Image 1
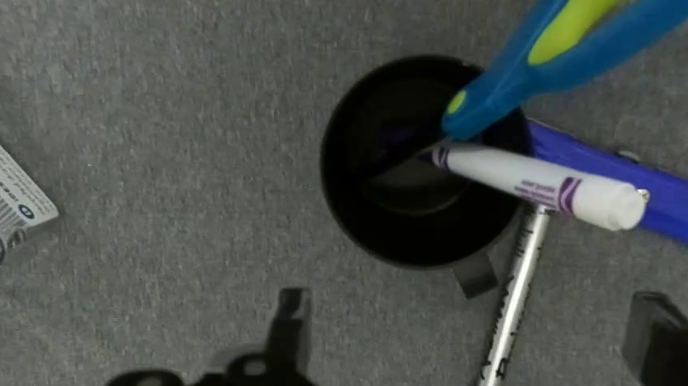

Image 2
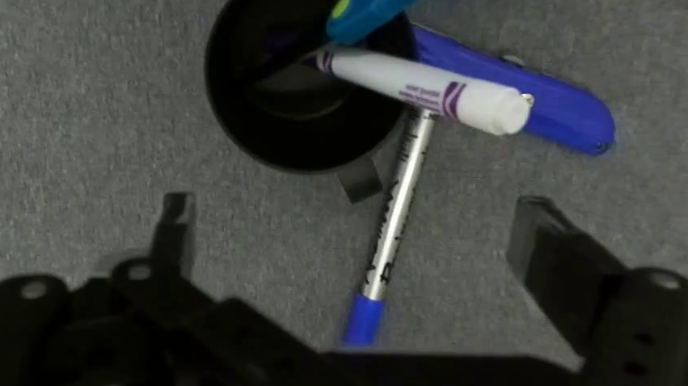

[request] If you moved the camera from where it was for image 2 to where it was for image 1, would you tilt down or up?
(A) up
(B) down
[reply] A
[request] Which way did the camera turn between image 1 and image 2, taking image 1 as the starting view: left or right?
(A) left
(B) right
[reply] B
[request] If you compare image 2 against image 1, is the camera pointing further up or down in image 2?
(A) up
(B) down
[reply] B
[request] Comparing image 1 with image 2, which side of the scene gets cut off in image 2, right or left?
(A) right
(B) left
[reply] B
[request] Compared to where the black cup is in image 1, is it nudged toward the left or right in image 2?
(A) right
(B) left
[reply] B
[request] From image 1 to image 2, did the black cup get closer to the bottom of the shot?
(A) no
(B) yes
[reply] A
